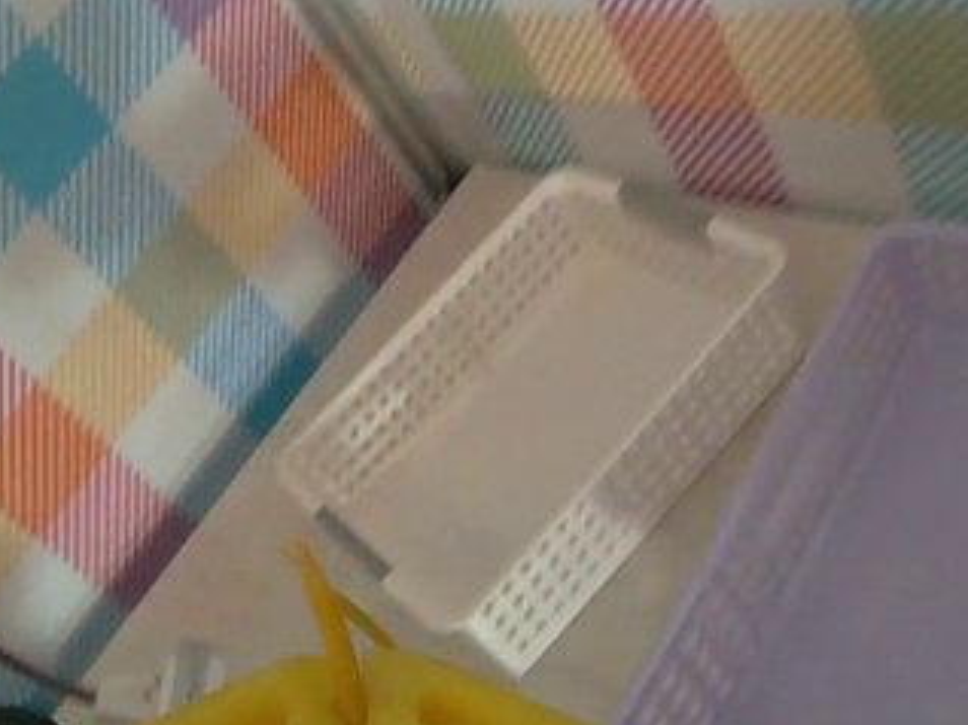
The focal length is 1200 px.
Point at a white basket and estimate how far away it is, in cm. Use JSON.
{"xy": [604, 342], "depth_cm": 82.1}
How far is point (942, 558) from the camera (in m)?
0.60
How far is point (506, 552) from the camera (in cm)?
74.9
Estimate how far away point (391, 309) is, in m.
0.98
